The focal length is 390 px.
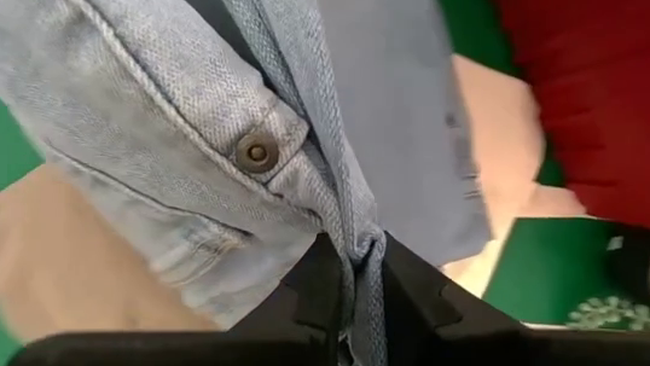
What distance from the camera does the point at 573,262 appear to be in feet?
1.233

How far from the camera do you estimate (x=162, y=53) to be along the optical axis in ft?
0.340

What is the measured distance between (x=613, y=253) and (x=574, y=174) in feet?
0.308

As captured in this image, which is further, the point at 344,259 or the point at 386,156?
the point at 386,156

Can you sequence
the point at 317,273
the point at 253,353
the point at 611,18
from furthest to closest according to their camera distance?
the point at 611,18
the point at 317,273
the point at 253,353

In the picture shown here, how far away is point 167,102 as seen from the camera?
10.4 cm

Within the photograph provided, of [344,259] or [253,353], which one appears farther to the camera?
[344,259]

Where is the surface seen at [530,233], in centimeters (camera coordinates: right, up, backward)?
(19.2, -4.7, -36.7)

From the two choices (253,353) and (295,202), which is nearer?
(253,353)

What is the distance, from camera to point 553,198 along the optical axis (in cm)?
36.4

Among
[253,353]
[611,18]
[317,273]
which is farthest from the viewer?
[611,18]

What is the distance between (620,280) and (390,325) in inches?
15.67

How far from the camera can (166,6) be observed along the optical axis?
0.343ft

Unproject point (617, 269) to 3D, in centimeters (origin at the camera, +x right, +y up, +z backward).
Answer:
(27.6, -8.2, -37.0)

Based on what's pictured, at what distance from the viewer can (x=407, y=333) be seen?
0.234ft

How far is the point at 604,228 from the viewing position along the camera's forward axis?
380 mm

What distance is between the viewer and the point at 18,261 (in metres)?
0.284

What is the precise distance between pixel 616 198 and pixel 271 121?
0.336 meters

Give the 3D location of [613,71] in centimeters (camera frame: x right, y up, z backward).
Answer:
(20.1, 7.7, -27.6)

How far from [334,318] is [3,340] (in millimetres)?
344

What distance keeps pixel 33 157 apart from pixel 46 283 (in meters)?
0.095

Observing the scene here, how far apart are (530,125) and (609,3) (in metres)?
0.118

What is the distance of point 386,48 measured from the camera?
0.311 m
